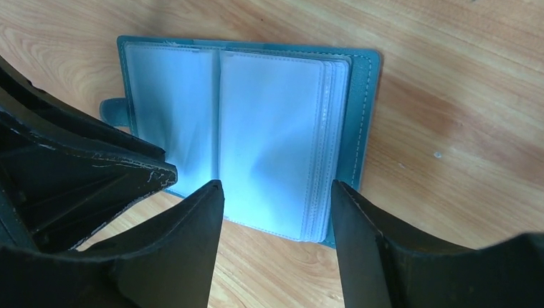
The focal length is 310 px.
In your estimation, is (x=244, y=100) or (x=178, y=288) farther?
(x=244, y=100)

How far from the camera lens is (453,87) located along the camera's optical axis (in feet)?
0.422

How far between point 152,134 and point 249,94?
81 millimetres

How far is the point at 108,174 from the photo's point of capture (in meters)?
0.157

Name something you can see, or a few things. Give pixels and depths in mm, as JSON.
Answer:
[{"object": "table", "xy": [441, 90], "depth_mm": 131}]

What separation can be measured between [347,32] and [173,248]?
118 mm

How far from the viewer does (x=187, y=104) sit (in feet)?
0.598

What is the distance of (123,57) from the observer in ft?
0.642

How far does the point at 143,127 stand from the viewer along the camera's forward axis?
205 millimetres

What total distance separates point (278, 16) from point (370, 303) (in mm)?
132

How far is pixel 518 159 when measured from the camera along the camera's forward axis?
0.411 ft

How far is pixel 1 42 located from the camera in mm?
262

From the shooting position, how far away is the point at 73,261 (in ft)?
0.142

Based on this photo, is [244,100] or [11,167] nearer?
[11,167]

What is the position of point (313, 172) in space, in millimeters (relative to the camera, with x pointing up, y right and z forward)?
(-10, 22, 159)

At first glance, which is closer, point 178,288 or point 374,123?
point 178,288

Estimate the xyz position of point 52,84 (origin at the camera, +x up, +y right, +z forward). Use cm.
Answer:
(5.6, -17.6, 24.7)

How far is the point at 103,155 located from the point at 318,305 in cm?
15.1
